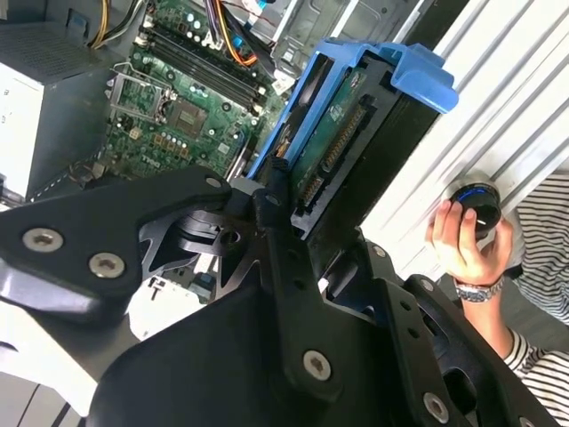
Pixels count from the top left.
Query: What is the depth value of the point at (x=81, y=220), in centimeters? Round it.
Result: 7 centimeters.
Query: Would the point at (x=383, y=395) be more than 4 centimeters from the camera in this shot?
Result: Yes.
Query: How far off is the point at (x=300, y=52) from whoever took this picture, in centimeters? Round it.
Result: 40 centimeters.
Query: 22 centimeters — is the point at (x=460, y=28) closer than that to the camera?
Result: No.
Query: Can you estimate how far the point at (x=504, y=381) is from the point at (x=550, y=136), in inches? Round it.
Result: 19 inches.
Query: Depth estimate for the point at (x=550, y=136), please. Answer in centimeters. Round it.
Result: 44 centimeters.
